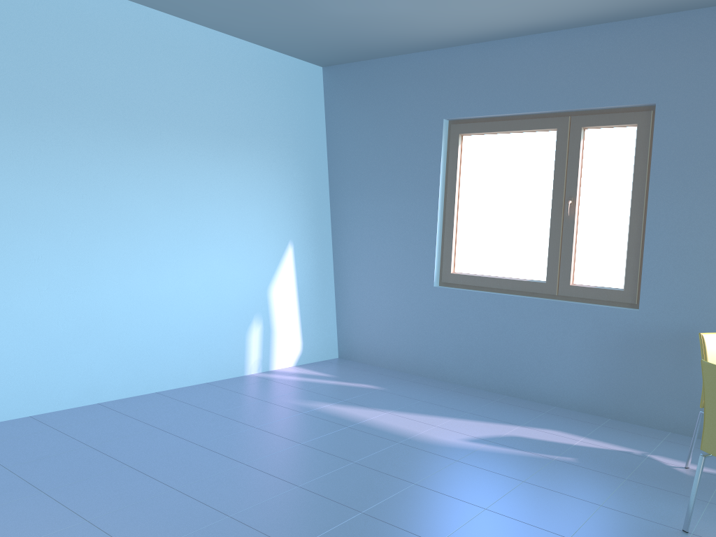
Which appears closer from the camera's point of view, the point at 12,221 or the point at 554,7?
the point at 12,221

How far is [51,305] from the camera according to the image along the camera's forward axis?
3500mm

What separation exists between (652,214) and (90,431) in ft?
11.3

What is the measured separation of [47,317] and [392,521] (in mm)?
2271

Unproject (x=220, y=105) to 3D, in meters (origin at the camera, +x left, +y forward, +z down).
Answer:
(0.99, 4.47, -1.17)

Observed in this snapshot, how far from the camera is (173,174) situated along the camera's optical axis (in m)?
4.13

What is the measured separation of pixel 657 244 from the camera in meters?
3.76

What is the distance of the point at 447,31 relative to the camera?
13.9 ft

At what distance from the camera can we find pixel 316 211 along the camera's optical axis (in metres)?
5.23

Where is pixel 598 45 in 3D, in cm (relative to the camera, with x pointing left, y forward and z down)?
(-153, 394, -142)

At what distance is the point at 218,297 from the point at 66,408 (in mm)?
1210

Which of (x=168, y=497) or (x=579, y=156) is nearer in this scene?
(x=168, y=497)

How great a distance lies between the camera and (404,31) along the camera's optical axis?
14.1 ft

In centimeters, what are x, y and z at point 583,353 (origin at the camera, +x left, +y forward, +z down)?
(-147, 405, 56)

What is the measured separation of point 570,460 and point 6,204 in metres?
3.25

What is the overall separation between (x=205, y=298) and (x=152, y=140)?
1.11m

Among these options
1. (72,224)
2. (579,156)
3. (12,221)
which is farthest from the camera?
(579,156)

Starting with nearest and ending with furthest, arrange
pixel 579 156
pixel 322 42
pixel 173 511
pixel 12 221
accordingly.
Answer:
pixel 173 511, pixel 12 221, pixel 579 156, pixel 322 42

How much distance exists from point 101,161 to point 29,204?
519mm

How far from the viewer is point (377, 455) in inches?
123

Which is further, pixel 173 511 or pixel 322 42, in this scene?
pixel 322 42

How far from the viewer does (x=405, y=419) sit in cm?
373

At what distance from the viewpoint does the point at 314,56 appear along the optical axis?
5.06 meters
